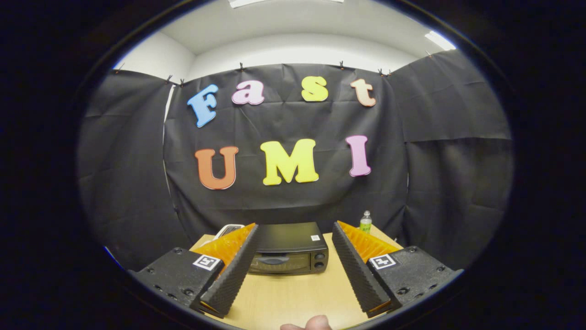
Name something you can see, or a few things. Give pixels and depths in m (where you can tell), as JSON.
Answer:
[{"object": "handle", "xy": [273, 260]}, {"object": "small clear bottle", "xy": [365, 222]}, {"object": "wooden table", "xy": [293, 295]}, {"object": "black toaster oven", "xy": [289, 250], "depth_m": 0.427}]

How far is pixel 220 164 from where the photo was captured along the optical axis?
85.1cm

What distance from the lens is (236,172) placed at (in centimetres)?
86.1

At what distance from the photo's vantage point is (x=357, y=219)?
92.1 cm

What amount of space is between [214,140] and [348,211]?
1.040 metres

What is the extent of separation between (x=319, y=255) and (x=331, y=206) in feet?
1.691

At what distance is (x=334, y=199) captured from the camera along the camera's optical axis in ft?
2.943

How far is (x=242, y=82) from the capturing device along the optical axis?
0.854m

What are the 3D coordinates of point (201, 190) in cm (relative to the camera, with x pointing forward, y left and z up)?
(82.0, 63.6, -18.2)

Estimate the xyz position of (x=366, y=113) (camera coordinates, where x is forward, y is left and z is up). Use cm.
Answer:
(92.8, -50.7, 45.0)

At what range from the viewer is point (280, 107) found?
892mm

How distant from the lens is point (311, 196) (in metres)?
0.899

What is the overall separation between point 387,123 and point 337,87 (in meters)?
0.486

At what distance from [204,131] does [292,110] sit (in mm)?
618

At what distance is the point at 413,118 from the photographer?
78.5 cm
